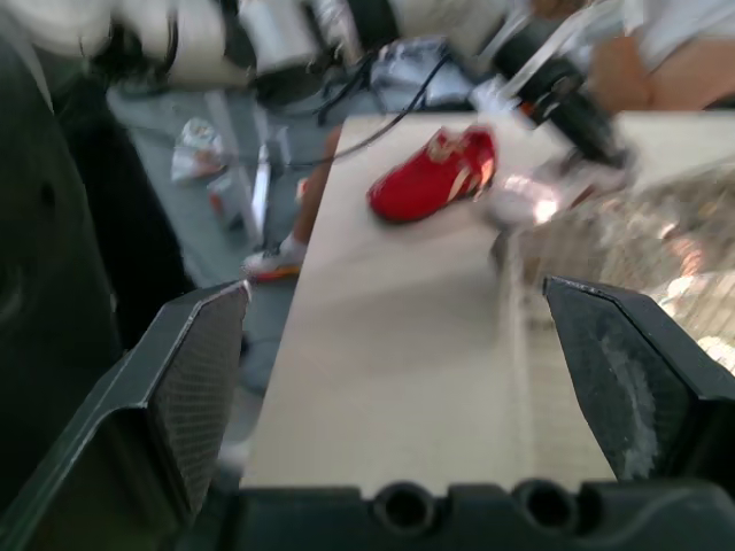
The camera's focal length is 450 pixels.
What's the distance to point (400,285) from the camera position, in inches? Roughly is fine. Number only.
16
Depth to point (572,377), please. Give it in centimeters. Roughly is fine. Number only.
9
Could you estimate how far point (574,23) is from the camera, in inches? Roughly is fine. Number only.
13
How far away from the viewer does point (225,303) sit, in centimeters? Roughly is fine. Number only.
9
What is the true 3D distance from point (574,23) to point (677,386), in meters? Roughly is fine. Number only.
0.37
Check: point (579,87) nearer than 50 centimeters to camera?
Yes.
